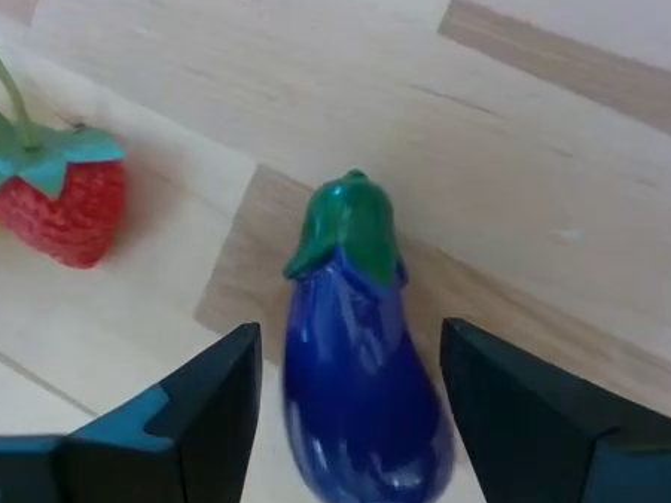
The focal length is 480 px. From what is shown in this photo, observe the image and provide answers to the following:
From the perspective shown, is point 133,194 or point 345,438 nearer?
point 345,438

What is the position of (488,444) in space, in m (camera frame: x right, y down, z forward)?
(0.026, 0.033, 0.084)

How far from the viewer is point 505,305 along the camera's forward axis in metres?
0.12

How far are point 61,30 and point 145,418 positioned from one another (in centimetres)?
11.2

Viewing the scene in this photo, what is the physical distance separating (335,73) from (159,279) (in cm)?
7.0

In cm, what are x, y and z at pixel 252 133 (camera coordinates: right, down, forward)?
(-2.1, -2.9, 11.9)

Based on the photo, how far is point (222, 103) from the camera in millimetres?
119

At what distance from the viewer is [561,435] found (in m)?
0.06

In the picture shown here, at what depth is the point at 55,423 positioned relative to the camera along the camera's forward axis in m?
0.14

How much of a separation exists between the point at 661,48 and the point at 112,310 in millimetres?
145

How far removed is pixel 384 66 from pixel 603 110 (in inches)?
1.89

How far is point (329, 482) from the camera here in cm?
10.3

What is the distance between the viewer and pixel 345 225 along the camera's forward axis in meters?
0.10

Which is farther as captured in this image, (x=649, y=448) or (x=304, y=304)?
(x=304, y=304)

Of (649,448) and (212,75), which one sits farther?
(212,75)

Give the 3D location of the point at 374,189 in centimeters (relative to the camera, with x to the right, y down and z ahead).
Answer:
(0.8, -1.3, 10.3)

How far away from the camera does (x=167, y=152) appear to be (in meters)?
0.12

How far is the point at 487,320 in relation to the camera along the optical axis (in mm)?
116

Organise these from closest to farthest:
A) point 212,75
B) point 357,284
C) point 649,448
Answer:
point 649,448 → point 357,284 → point 212,75

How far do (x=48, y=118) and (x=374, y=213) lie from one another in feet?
0.31

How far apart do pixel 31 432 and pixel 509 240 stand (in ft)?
0.49

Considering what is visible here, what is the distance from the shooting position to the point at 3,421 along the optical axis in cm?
14.3

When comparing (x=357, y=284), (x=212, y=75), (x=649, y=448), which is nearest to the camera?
(x=649, y=448)
